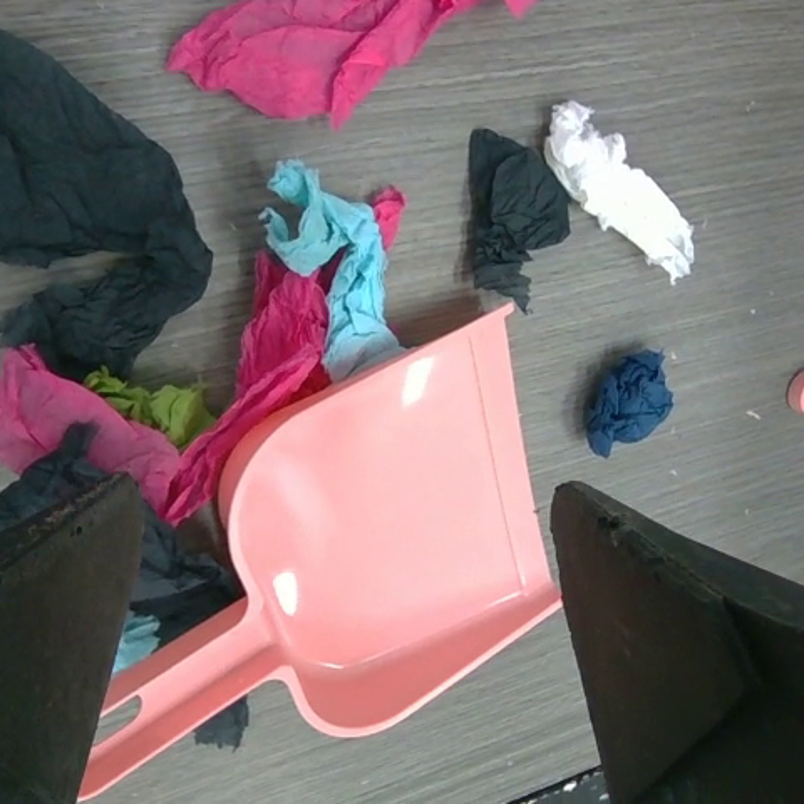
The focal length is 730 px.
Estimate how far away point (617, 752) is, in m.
0.111
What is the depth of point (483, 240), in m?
0.255
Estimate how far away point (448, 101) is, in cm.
24.4
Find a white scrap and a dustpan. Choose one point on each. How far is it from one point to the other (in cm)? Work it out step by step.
White scrap: pixel (620, 196), depth ≈ 26.0 cm
Dustpan: pixel (374, 486), depth ≈ 27.5 cm
Offset in the image plane ≈ 13.8 cm
Depth offset = 27.5 - 26.0 = 1.5 cm
Distance = √(offset in the image plane² + depth offset²) = √(13.8² + 1.5²) = 13.9 cm
